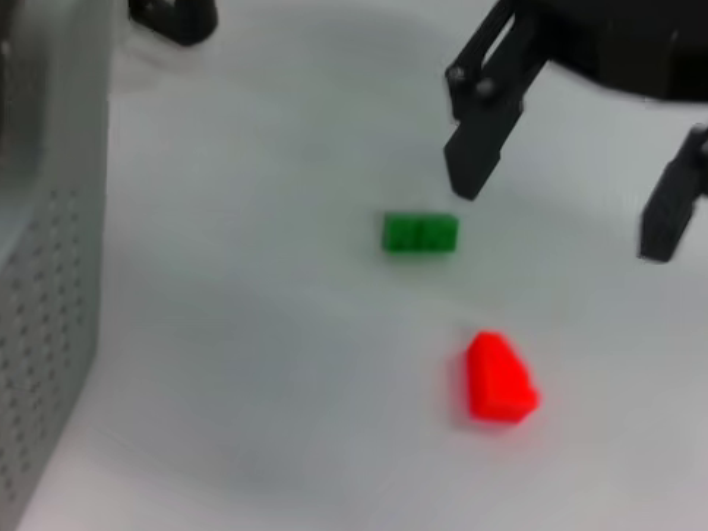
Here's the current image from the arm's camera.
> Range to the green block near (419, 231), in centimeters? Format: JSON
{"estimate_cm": 38.5}
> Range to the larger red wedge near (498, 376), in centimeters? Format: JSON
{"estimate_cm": 34.3}
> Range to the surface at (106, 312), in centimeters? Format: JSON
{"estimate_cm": 33.8}
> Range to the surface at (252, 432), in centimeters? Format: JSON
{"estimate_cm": 32.4}
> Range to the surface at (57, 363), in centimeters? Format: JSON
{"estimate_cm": 25.9}
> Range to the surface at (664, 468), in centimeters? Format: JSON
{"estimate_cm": 35.3}
